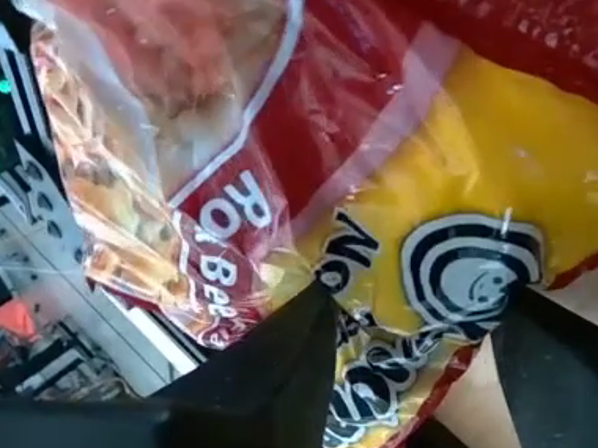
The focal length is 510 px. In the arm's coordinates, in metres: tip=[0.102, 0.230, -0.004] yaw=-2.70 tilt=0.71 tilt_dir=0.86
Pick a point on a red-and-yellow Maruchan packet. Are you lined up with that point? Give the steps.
Red-and-yellow Maruchan packet: pixel (487, 186)
Going straight down, the gripper lands at: (412, 295)
Error right in the image ≈ 0.014 m
Error up in the image ≈ 0.035 m
Image right, in the arm's axes = (cos(yaw), sin(yaw)) = (cos(-2.70), sin(-2.70)) = (-0.904, -0.427)
Image up, in the arm's axes = (-sin(yaw), cos(yaw)) = (0.427, -0.904)
Move = error right · image right + error up · image up = 0.014 · (-0.904, -0.427) + 0.035 · (0.427, -0.904) = (0.002, -0.038) m
New position = tip + move = (0.102, 0.230) + (0.002, -0.038) = (0.104, 0.192) m
Length of the move = √(0.002² + (-0.038)²) = 0.038 m
Lined up (within 0.02 m)? 0.038 ≥ 0.02, so no
